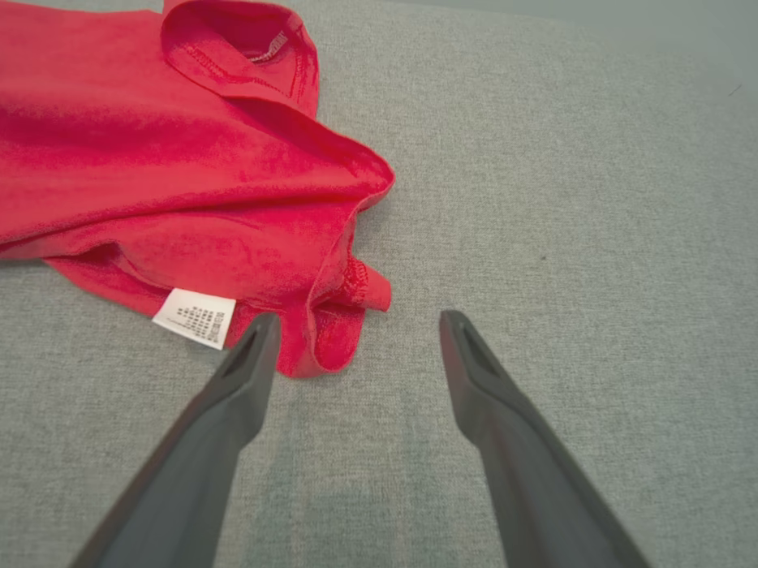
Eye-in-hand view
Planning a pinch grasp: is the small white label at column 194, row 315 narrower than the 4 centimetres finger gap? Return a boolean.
True
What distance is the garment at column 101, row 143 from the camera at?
It's about 18.5 centimetres away.
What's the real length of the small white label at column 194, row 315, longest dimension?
About 2.7 centimetres.
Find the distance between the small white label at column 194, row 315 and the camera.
Estimated at 16.1 centimetres.
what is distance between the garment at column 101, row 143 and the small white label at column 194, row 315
Roughly 9.9 centimetres.
